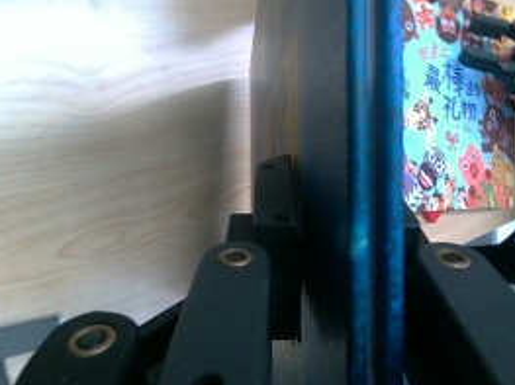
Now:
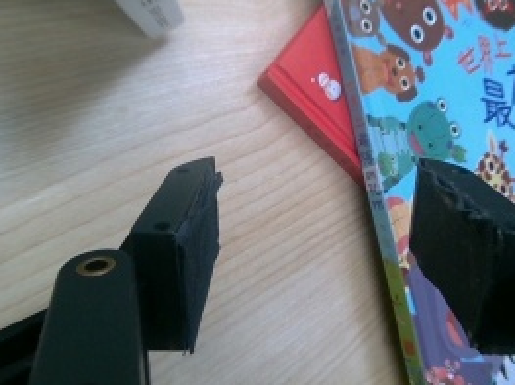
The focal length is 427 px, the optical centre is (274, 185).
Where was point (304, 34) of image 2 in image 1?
hidden
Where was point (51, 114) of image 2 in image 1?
[246, 26]
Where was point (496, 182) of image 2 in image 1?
[422, 115]
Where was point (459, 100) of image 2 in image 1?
[413, 70]
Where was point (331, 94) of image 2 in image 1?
hidden
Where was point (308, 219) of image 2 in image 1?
hidden
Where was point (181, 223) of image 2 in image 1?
on the gripper
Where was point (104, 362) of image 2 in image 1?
on the gripper
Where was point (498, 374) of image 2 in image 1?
hidden
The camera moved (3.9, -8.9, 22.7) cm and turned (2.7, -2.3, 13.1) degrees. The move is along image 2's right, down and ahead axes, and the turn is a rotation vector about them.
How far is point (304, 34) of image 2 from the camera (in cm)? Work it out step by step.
Match in image 1: hidden, so can't triangulate
Estimated depth ≈ 19.0 cm
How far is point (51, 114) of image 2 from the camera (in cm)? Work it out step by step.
Match in image 1: (246, 26)
Lens distortion: small
Corrected for the turn = (246, 26) rotated by (-2.7, 2.3, -13.1) degrees = (231, 57)
Shift in x = 231 - 51 = 180 px
Pixels from centre = 231 - 274 = -43 px
Depth = (focal length × move right - pixels from centre × move ahead) / shift = (427 × 3.9 - (-43) × 22.7) / 180 = (1665.3 - (-976.1)) / 180 = 2641.4 / 180 = 14.7 cm
